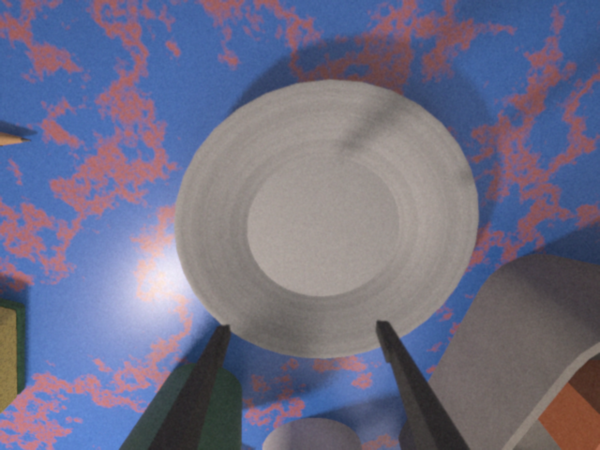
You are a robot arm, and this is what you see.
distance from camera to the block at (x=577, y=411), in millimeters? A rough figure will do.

The distance from the camera to the block at (x=577, y=411) is 196 mm.

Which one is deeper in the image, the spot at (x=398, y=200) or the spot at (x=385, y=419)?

Of the spot at (x=385, y=419) and the spot at (x=398, y=200), the one farther from the camera is the spot at (x=385, y=419).

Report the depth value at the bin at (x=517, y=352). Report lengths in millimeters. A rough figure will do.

The estimated depth of the bin at (x=517, y=352) from the camera is 161 mm.

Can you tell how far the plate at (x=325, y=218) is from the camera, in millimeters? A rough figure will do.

Along the camera's viewing axis, the plate at (x=325, y=218) is 172 mm out.

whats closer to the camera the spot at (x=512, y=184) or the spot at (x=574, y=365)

Of the two, the spot at (x=512, y=184) and the spot at (x=574, y=365), the one nearest the camera is the spot at (x=574, y=365).

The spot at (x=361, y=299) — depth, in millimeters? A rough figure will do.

From where the picture was taken, the spot at (x=361, y=299) is about 190 mm away.

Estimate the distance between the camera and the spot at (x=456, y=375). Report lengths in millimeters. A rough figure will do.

The spot at (x=456, y=375) lies at roughly 203 mm from the camera.

